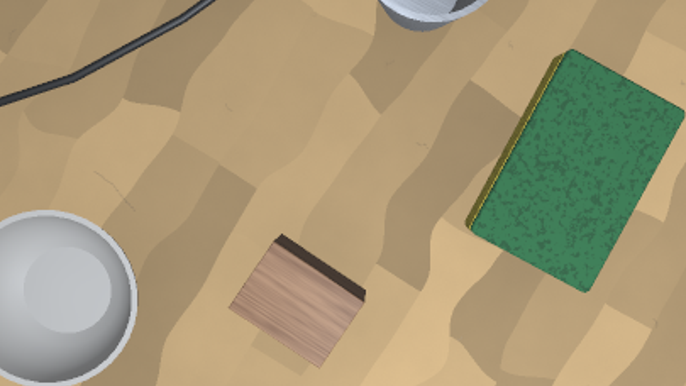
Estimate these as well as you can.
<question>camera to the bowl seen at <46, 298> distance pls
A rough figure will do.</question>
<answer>0.45 m</answer>
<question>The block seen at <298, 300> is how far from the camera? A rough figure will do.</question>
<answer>0.41 m</answer>
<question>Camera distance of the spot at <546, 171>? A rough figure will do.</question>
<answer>0.41 m</answer>
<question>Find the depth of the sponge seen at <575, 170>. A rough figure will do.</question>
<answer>0.40 m</answer>
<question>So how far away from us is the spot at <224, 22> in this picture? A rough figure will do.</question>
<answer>0.44 m</answer>
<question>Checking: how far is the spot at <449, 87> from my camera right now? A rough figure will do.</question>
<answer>0.44 m</answer>
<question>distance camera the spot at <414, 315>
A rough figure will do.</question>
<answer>0.45 m</answer>
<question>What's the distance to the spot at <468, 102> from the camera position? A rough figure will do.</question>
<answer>0.44 m</answer>
